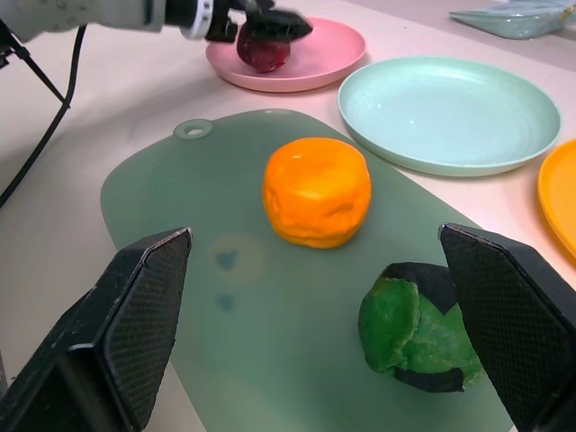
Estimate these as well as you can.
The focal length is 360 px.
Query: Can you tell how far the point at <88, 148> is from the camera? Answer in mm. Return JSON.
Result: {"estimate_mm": 331}
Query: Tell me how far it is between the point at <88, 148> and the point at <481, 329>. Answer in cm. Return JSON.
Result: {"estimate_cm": 35.0}
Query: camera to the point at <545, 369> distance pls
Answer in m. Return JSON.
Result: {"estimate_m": 0.060}
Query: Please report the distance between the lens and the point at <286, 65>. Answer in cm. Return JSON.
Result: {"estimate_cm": 43.4}
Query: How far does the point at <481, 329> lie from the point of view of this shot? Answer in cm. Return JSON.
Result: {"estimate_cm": 8.0}
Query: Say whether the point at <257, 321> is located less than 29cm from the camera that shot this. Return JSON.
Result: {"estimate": true}
